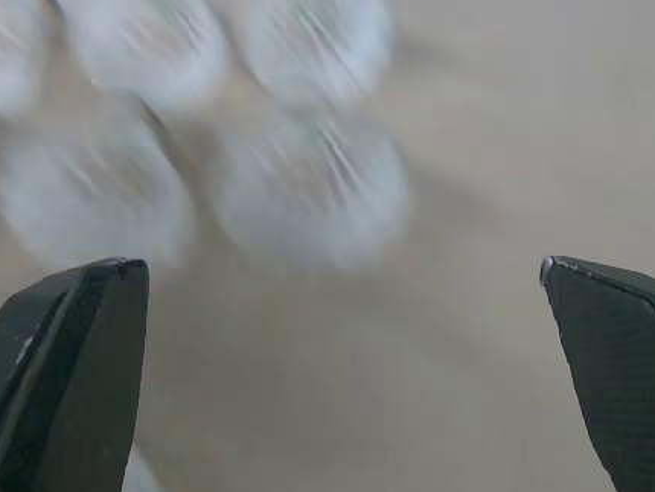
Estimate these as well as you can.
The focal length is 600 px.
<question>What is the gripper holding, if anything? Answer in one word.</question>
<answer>Nothing</answer>
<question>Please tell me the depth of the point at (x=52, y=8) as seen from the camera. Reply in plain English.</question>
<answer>It's 29.4 cm away.</answer>
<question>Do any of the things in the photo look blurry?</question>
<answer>Yes, the whitish round things look blurry.</answer>
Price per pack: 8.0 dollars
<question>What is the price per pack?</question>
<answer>The price per pack is 8.0 dollars.</answer>
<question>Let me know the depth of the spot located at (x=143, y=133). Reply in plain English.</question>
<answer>About 24.3 cm.</answer>
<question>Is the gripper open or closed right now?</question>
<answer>The gripper is open.</answer>
